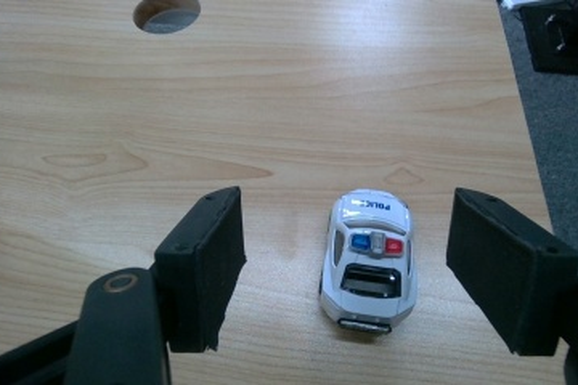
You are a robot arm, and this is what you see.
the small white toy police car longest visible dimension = 2.6 inches
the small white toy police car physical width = 1.5 inches
